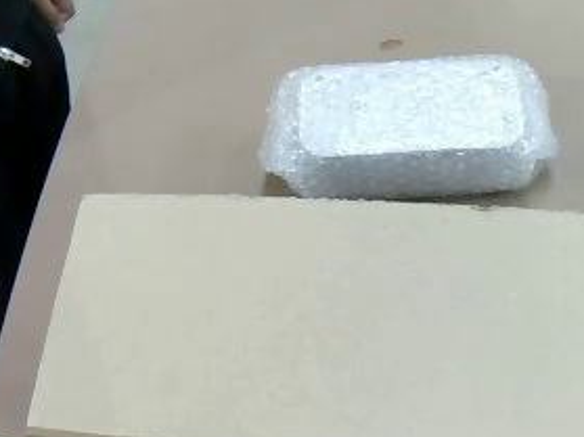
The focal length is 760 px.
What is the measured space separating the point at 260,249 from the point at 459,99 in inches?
6.89

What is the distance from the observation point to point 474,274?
0.32 m

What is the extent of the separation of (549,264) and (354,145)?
158 mm

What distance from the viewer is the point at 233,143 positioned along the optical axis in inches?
20.66

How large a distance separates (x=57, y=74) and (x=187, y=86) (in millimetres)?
324

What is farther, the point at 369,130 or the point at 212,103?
the point at 212,103

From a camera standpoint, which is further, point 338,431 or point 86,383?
point 86,383

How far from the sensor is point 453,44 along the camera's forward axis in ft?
1.77

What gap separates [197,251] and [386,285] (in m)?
0.09

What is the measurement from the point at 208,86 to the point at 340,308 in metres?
0.28

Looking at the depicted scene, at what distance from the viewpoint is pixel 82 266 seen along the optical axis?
1.187 feet

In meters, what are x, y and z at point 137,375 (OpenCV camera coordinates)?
(-0.070, 0.068, 0.328)

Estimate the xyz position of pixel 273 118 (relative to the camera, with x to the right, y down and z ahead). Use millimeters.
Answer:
(-13, -63, 472)

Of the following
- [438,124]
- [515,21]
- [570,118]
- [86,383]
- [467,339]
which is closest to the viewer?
[467,339]

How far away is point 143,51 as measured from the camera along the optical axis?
59.2 centimetres

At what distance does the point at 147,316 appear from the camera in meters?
0.34

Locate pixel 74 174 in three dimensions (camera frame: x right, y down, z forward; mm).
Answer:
(-159, -35, 539)

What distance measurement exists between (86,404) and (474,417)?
17.0 centimetres

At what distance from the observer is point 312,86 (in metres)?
0.47

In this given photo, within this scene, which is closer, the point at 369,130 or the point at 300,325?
the point at 300,325

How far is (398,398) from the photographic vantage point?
11.82 inches

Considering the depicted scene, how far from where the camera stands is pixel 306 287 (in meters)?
0.33

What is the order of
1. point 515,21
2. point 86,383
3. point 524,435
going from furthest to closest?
1. point 515,21
2. point 86,383
3. point 524,435
